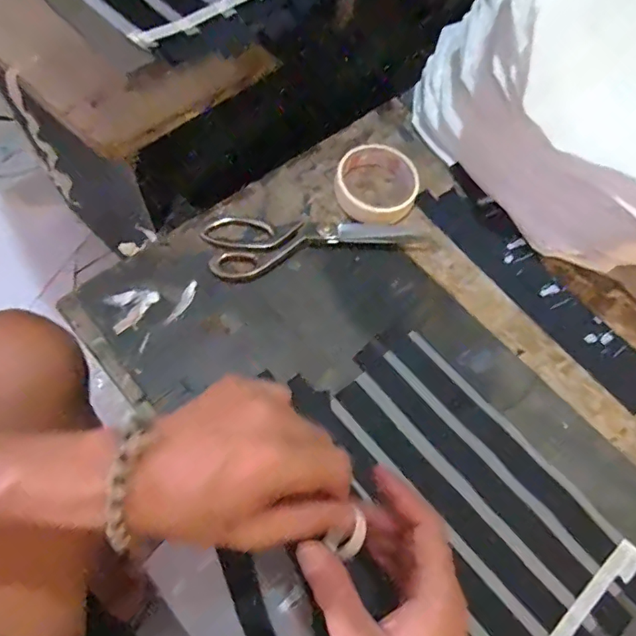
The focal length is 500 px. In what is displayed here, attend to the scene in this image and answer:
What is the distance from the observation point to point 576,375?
0.478 m

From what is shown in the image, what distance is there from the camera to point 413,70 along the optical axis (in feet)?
2.087

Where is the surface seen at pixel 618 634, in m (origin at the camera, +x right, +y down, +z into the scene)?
(0.232, 0.244, 0.372)

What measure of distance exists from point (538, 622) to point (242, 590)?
228 millimetres

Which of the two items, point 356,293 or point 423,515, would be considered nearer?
point 423,515

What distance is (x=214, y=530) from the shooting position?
254 mm

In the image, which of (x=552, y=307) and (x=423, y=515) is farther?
(x=552, y=307)

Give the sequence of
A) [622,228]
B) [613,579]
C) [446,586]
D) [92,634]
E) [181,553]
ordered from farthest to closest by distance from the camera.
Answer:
[181,553] → [622,228] → [92,634] → [613,579] → [446,586]

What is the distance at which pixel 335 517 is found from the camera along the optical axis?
0.285 meters

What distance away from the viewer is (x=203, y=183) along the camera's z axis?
624 millimetres

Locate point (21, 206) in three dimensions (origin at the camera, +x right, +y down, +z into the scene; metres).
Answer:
(-0.582, -0.219, 0.993)

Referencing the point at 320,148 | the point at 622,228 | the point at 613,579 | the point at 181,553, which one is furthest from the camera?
the point at 181,553

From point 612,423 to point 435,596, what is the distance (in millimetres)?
299

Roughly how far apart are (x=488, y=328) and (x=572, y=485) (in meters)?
0.159

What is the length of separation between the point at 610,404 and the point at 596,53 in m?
0.325

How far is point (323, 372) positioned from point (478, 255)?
0.222m

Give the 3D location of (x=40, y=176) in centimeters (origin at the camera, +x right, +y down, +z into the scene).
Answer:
(-53.1, -27.1, 96.8)

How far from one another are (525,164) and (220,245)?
0.331 meters

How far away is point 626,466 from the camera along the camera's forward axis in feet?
1.441

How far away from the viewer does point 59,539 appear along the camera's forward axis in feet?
1.378

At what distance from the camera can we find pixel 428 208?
0.552 metres

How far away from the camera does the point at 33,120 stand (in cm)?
59.9

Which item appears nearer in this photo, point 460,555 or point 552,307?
point 460,555
